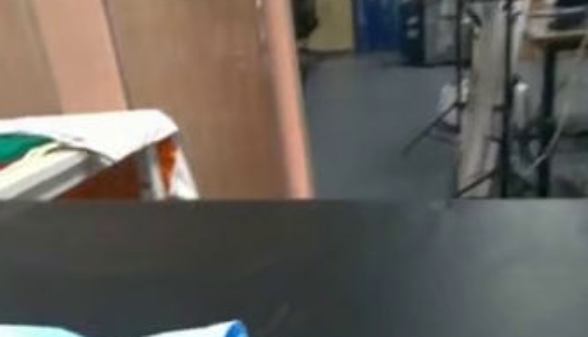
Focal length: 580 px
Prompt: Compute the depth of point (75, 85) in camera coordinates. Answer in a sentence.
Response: Point (75, 85) has a depth from the camera of 2.18 m.

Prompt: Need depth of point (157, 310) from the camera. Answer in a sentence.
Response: Point (157, 310) has a depth from the camera of 0.48 m.

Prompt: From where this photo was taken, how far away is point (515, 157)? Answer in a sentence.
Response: Relative to the camera, point (515, 157) sits at a depth of 2.34 m.

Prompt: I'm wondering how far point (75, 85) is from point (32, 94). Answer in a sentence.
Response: The distance of point (32, 94) from point (75, 85) is about 0.24 m.

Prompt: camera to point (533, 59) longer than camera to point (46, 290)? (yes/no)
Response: Yes.

